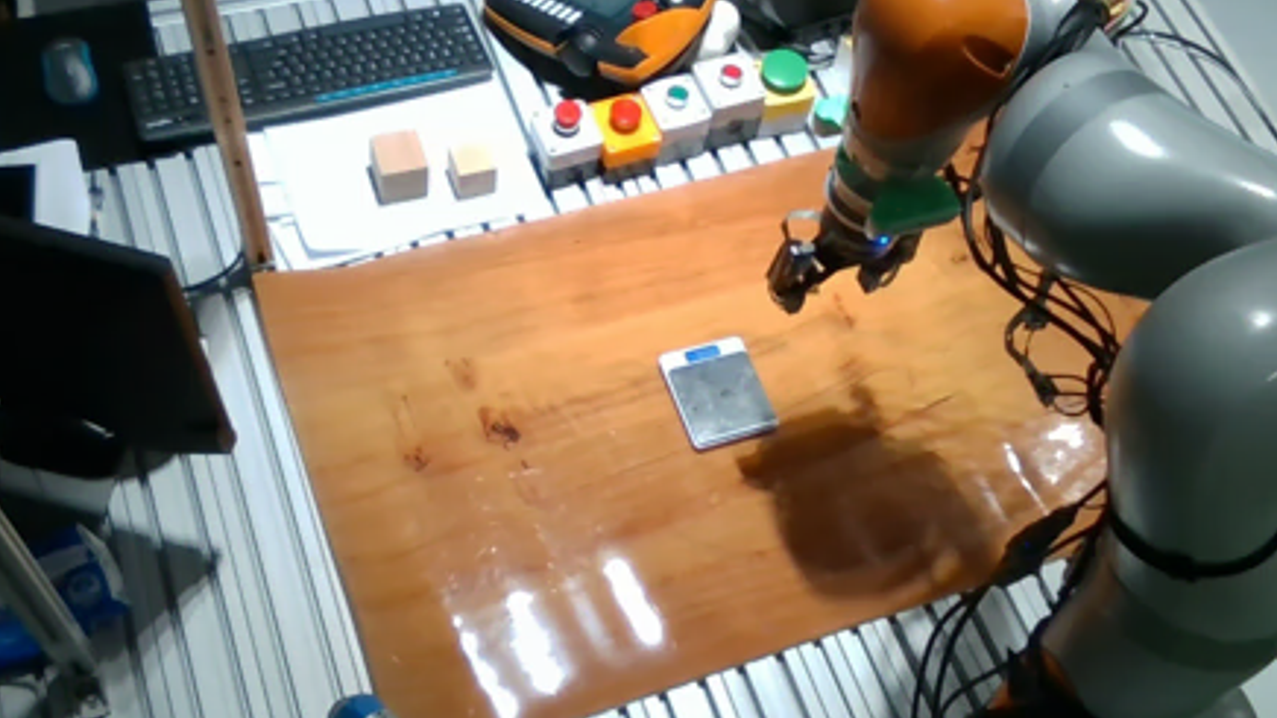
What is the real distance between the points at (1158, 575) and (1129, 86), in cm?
31.1
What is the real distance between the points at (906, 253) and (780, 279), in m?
0.13
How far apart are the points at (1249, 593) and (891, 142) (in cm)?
45.1
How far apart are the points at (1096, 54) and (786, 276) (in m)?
0.42
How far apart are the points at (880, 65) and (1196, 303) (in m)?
0.36
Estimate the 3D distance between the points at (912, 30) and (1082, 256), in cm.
22.4
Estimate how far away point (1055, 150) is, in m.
0.84
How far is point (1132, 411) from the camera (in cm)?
74.5
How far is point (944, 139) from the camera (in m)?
1.05
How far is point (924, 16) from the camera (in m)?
0.95
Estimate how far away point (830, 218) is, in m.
1.21
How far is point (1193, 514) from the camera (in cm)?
75.6
